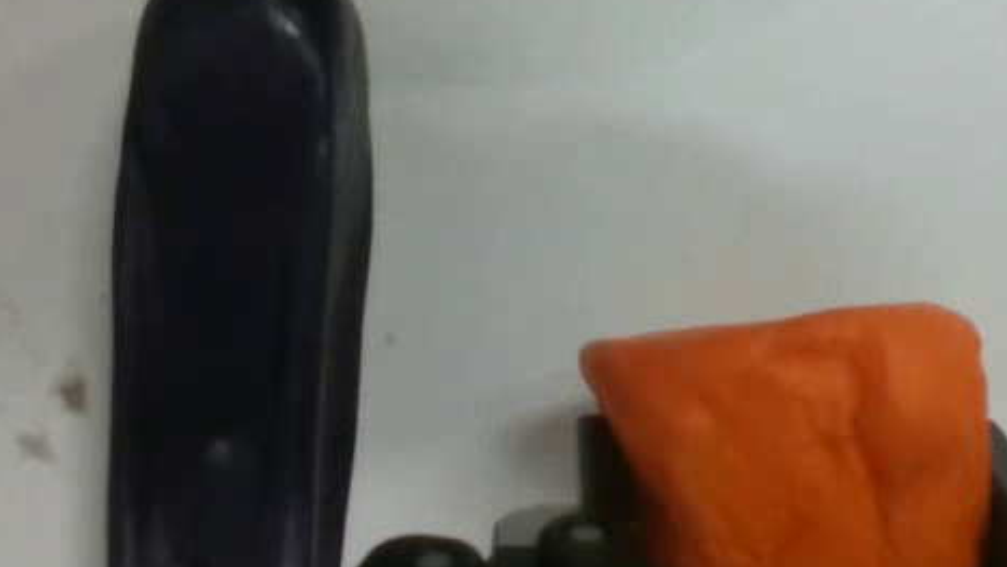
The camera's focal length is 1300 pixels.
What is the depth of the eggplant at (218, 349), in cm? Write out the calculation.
Actual size ~ 4.3 cm
Edges: (113, 347), (358, 352)
Size in the image = sqrt((358 - 113)**2 + (352 - 347)**2) = 245 px
Depth = focal length * actual size / size in the image = 1300 * 4.3 / 245 = 22.8 cm
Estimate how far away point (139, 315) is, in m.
0.214
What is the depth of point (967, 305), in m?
0.253
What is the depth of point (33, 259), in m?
0.251
